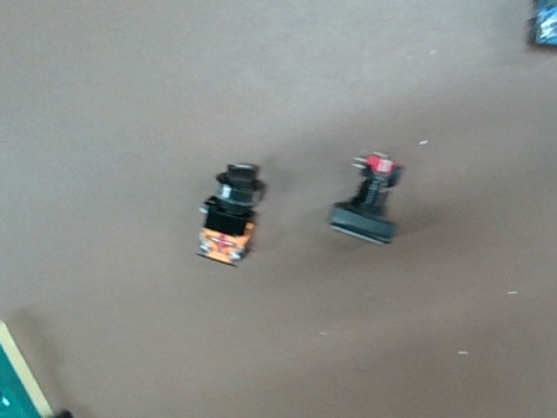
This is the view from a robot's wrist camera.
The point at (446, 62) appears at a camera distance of 395 millimetres.
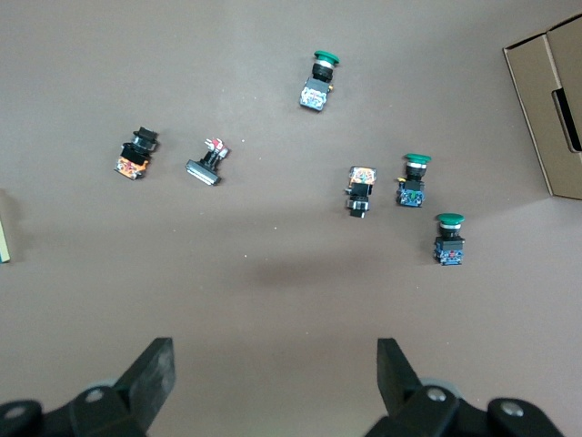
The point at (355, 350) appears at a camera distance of 608 millimetres.
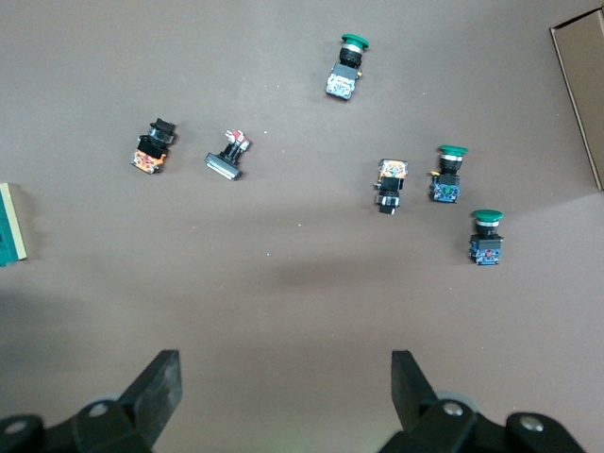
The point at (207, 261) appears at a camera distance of 572 millimetres.
